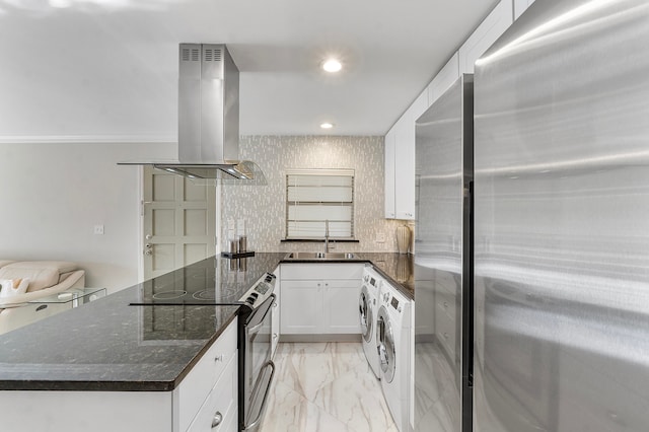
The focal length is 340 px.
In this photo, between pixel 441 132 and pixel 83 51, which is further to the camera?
pixel 83 51

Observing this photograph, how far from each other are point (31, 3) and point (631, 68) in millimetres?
2299

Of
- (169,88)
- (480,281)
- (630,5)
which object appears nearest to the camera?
(630,5)

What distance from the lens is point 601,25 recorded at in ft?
1.61

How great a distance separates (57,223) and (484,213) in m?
5.11

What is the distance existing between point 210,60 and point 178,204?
2.77m

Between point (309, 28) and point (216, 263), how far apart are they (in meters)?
2.27

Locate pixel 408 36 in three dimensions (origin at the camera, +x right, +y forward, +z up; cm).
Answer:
(46, 187, 99)

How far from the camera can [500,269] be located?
79 cm

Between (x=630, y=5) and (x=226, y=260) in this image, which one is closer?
(x=630, y=5)

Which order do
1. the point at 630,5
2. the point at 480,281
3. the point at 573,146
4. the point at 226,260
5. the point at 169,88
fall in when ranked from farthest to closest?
the point at 226,260, the point at 169,88, the point at 480,281, the point at 573,146, the point at 630,5

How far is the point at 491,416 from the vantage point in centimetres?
82

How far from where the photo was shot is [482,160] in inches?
34.8

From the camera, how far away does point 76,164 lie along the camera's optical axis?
4.31 m

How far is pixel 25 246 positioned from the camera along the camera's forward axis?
4312 mm

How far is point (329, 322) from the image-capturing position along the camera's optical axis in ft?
11.5

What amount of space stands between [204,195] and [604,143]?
437 centimetres

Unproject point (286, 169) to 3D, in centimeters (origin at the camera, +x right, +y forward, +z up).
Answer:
(-46, 416, 56)

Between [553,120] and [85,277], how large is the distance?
5.10m

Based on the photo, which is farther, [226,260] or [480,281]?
[226,260]

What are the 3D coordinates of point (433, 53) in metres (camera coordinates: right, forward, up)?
(0.66, 2.06, 0.99)

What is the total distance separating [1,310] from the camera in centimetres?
347

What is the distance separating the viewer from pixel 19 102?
125 inches
